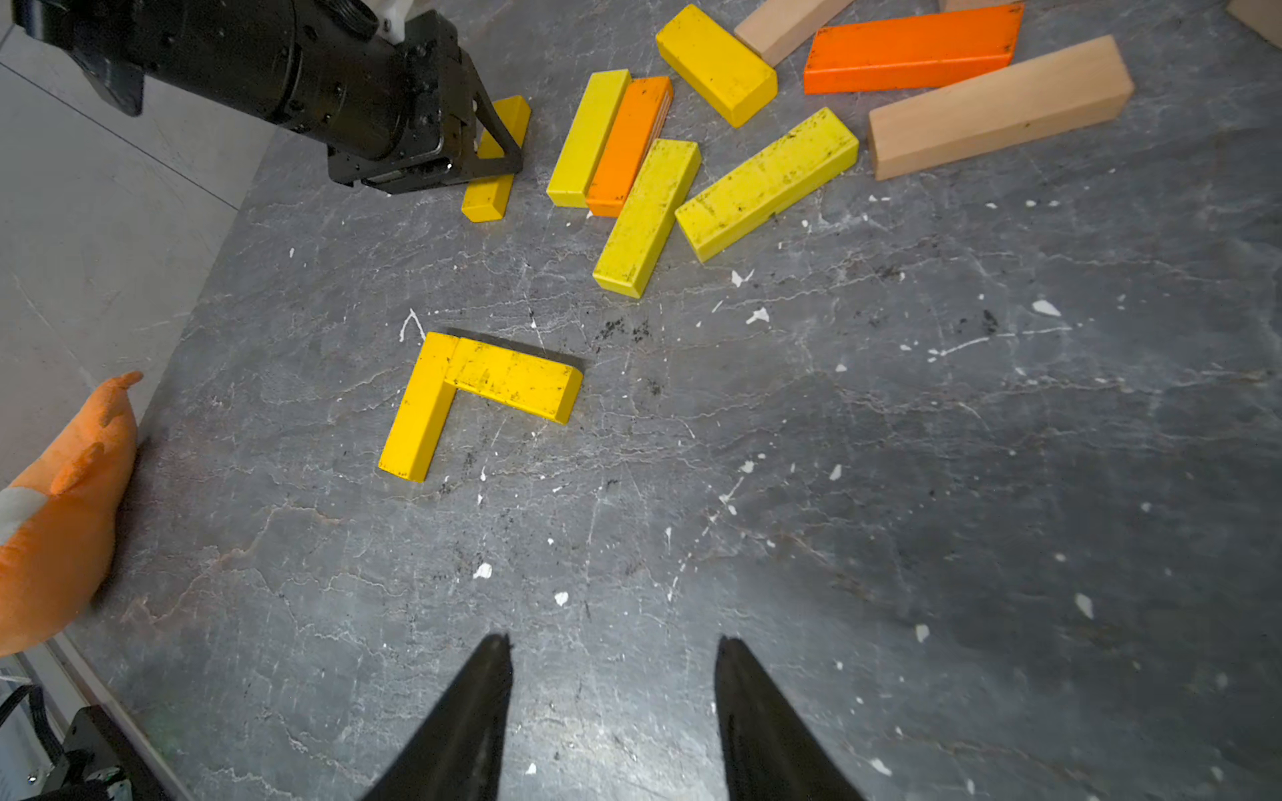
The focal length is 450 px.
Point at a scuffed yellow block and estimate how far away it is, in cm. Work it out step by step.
Location: (607, 85)
Edge pixels: (564, 206), (611, 71)
Size in pixels = √((611 - 564)² + (206 - 71)²) = 143 px
Actual size ≈ 9.5 cm
Distance from the camera = focal length × actual size / size in pixels = 450 × 9.5 / 143 = 29.9 cm
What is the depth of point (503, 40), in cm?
39.2
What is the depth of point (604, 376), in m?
0.26
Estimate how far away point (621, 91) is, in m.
0.30
